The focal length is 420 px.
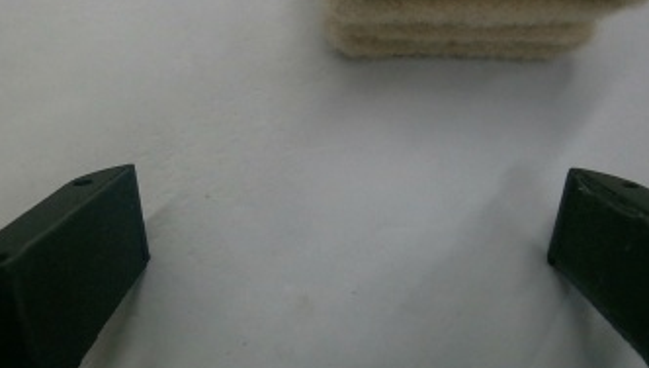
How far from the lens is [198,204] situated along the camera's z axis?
0.10 m

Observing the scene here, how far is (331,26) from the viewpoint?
0.11m

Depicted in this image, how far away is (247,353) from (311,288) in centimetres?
1.9

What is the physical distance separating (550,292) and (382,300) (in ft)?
0.12

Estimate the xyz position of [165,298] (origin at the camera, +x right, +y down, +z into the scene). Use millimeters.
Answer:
(-35, 25, 90)

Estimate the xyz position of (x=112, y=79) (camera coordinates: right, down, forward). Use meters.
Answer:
(-0.059, -0.029, 0.116)

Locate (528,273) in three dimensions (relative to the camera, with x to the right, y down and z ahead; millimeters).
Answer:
(47, 20, 97)

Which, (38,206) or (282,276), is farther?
(282,276)

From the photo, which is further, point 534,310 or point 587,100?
point 587,100

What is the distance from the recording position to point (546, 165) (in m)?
0.11

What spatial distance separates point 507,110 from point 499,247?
0.133ft

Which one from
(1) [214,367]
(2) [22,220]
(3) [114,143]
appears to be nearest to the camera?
(2) [22,220]

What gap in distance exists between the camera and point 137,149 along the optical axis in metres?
0.11

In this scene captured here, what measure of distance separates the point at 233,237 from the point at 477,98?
76mm

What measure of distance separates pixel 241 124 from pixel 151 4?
53 millimetres

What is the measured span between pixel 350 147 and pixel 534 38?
54mm

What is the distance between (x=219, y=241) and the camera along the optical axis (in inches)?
3.81

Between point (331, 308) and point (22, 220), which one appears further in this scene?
point (331, 308)

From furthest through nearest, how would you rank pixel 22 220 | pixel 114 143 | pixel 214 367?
1. pixel 114 143
2. pixel 214 367
3. pixel 22 220

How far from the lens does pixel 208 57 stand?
4.76 inches

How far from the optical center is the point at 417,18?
0.10m

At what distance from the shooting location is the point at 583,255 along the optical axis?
0.08 m

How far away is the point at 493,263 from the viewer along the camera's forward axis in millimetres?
97
